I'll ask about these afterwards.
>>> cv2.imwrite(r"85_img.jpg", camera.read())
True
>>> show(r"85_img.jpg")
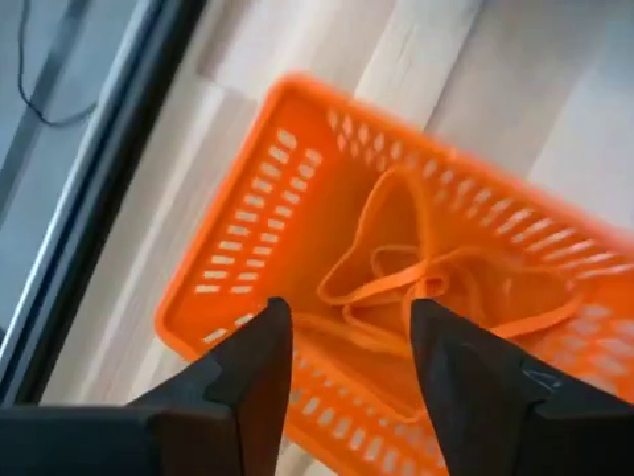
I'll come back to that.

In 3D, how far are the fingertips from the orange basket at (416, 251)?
About 89mm straight-line.
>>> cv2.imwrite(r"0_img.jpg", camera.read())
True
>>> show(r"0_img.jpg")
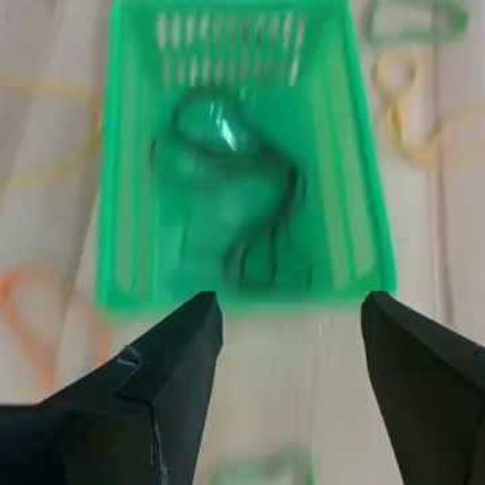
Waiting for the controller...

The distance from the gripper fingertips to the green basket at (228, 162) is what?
Close to 145mm.
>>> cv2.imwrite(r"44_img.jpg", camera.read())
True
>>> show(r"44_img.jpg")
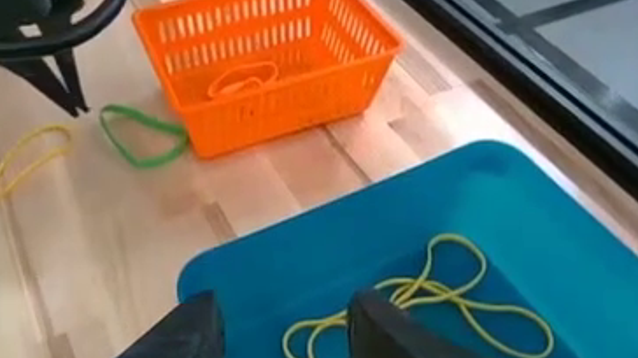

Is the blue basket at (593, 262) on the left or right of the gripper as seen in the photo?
Pretty sure it's right.
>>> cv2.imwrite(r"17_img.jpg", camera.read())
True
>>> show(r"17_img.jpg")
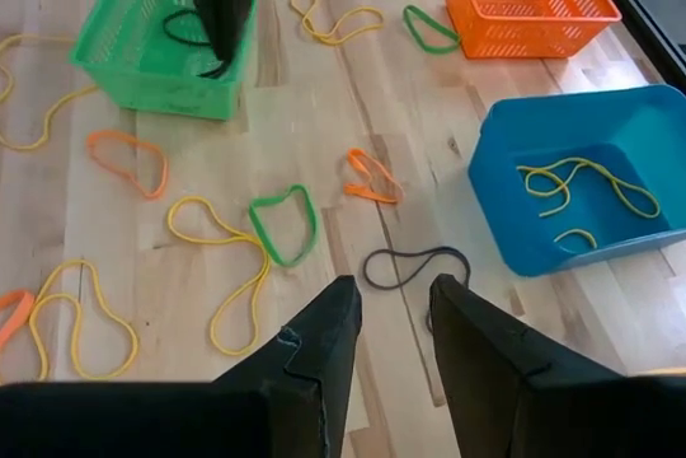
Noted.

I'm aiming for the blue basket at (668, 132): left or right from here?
The blue basket at (668, 132)? right.
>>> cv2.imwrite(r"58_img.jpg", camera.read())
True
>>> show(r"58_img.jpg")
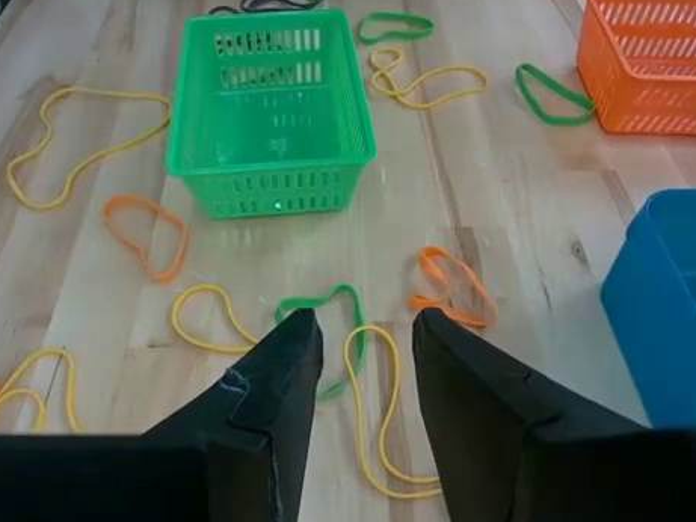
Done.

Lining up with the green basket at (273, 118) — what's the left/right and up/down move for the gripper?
50mm to the left and 19mm up.
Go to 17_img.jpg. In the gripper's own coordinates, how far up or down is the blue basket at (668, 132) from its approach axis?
Jog 7mm up.
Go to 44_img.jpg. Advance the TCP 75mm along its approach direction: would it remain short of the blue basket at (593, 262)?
Yes
